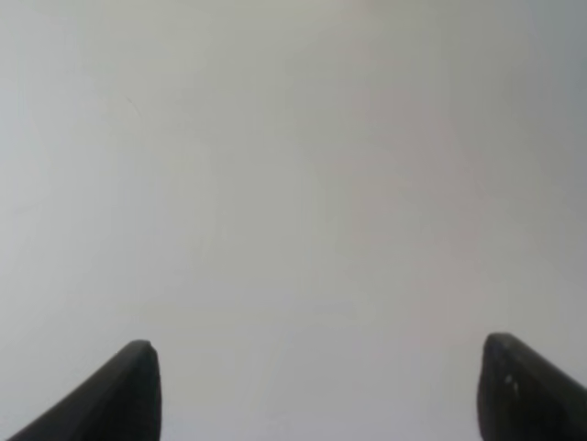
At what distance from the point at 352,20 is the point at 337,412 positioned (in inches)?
7.59

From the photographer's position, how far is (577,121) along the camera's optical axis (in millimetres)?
263

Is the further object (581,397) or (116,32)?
(116,32)

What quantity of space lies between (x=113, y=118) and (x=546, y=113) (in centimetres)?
19.6

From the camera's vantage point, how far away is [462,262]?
0.277 m

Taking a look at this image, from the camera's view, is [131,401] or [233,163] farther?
[233,163]

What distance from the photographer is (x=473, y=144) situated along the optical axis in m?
0.261

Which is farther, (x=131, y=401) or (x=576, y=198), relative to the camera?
(x=576, y=198)

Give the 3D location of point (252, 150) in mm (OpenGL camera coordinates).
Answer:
(-18, 31, -253)

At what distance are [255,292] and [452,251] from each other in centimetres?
9.9

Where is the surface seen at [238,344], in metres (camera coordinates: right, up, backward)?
(-0.026, -0.062, -0.278)

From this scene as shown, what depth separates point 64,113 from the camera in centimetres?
24.2

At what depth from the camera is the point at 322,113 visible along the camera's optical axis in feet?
0.824

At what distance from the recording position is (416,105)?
10.00 inches

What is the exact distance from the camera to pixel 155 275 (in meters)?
0.265

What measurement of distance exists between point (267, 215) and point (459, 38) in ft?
0.381

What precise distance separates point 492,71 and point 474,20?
24mm

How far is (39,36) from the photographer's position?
23.2 cm

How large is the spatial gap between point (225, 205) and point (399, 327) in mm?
108

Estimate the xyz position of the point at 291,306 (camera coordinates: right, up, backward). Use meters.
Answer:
(0.000, -0.043, -0.275)

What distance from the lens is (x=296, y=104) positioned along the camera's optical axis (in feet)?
0.817
